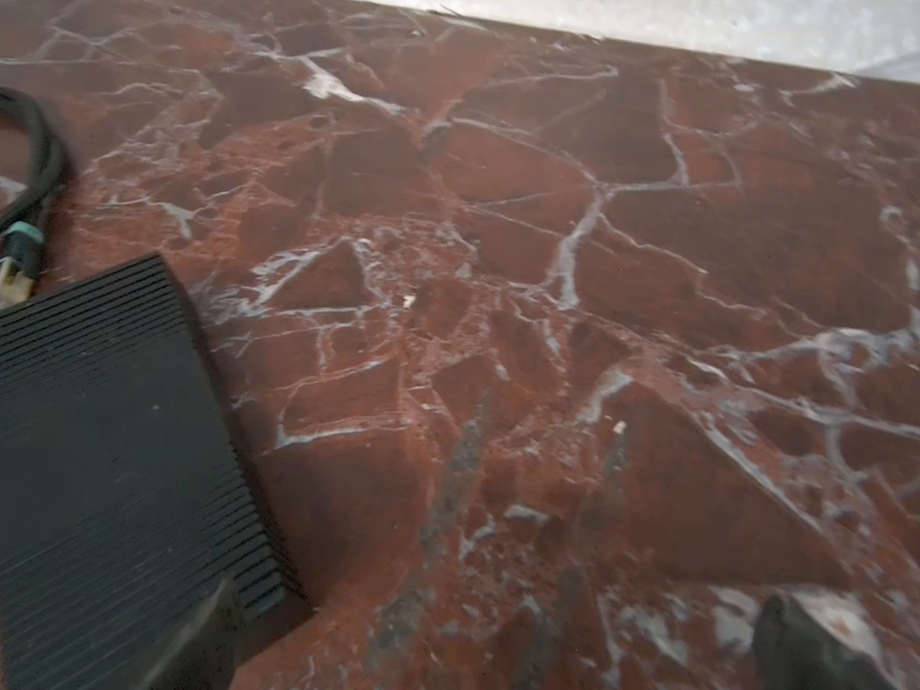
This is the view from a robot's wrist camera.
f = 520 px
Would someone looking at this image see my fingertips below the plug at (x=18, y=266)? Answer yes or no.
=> yes
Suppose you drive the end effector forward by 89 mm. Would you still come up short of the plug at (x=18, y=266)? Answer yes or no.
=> yes
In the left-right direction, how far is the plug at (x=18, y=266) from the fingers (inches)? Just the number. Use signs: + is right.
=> -7.8
